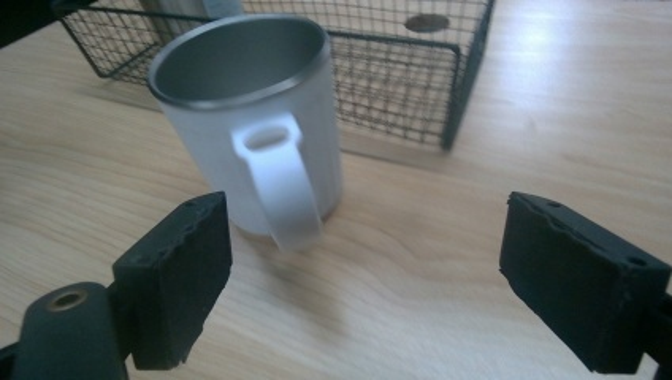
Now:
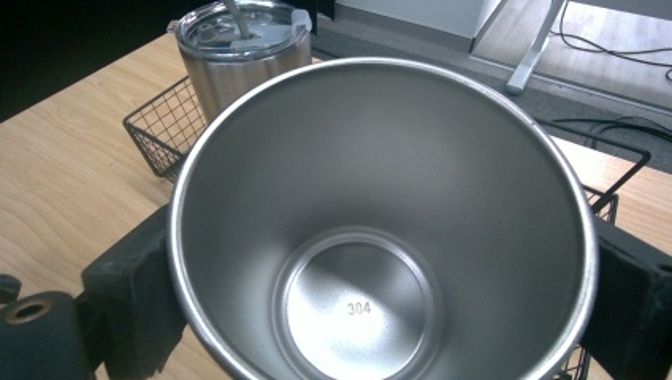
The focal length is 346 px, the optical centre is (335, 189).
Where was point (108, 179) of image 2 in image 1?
[53, 92]
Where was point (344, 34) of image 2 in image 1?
hidden
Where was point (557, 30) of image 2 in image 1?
out of view
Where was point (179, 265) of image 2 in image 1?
moved
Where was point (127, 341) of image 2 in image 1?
on the gripper
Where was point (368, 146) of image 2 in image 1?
out of view
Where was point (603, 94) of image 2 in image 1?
hidden
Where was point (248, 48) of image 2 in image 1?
out of view
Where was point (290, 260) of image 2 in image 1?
out of view
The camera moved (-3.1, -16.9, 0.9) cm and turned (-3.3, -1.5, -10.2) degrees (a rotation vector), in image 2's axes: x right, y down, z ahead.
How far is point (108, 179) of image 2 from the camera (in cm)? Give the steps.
Match in image 1: (53, 92)
Lens distortion: small
With the camera's turn undone = (53, 92) rotated by (3.3, 1.5, 10.2) degrees = (85, 24)
Parallax in y = 24 - 179 = -155 px
Pixels from centre = 24 - 189 = -165 px
Depth = (focal length * move down - pixels from centre * move ahead) / parallax = (346 * (-16.9) - (-165) * 0.9) / (-155) = (-5847.4 - (-148.5)) / (-155) = -5698.9 / (-155) = 36.8 cm
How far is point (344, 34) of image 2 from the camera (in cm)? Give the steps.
Match in image 1: hidden, so can't triangulate
Depth ≈ 181.9 cm
